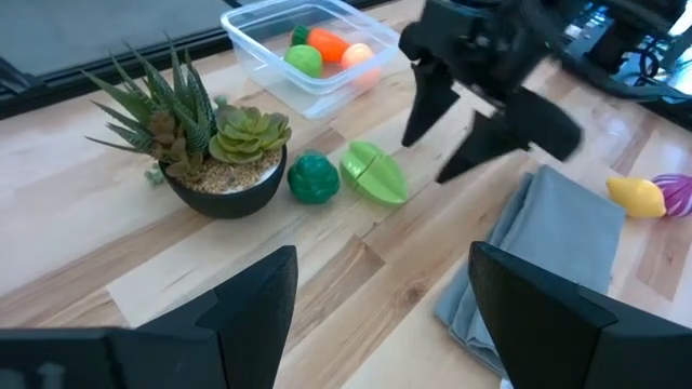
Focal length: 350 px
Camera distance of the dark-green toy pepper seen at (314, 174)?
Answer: 31.8 centimetres
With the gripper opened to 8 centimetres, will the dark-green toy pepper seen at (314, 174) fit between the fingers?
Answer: Yes
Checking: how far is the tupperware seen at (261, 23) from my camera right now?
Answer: 46.3 centimetres
